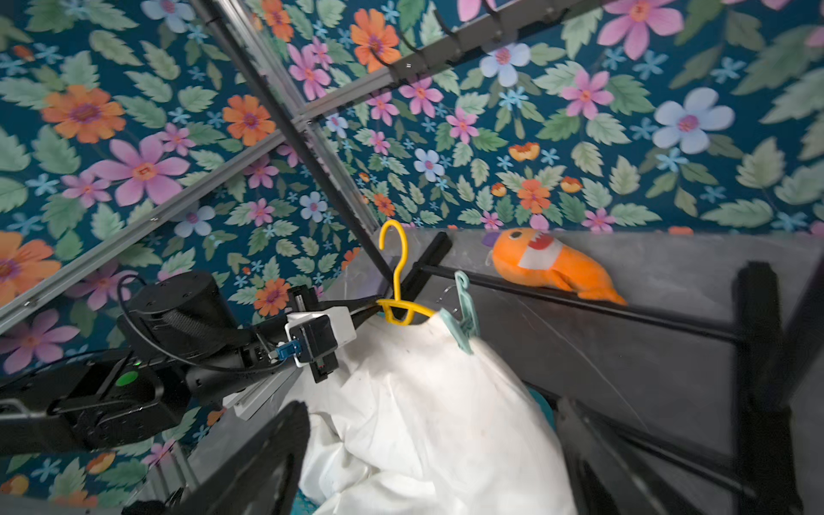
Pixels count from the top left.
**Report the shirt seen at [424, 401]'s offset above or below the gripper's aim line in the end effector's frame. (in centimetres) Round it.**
Move 14 cm down.

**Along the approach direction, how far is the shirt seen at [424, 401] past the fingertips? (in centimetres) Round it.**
12 cm from the fingertips.

